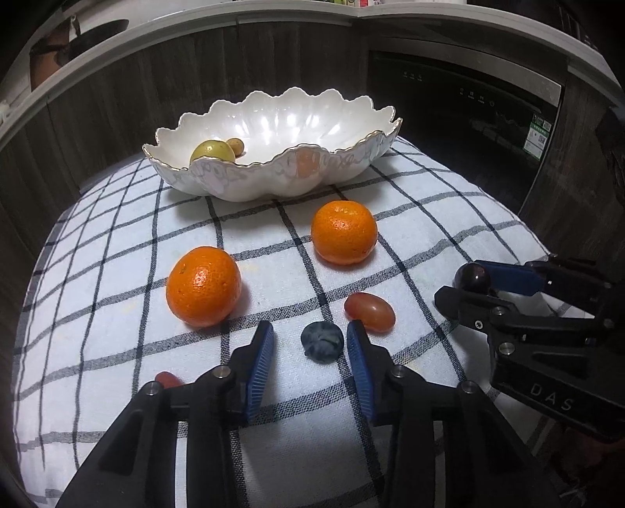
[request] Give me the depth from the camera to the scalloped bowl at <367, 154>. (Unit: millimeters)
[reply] 171 millimeters
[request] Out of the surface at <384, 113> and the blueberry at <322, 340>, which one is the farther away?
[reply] the surface at <384, 113>
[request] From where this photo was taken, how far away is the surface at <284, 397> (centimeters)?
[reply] 10.5 centimeters
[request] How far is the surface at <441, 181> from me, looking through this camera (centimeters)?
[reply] 23.0 centimeters
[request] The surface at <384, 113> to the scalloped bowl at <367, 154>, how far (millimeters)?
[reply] 122 millimeters
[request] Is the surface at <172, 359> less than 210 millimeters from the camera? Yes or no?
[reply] yes
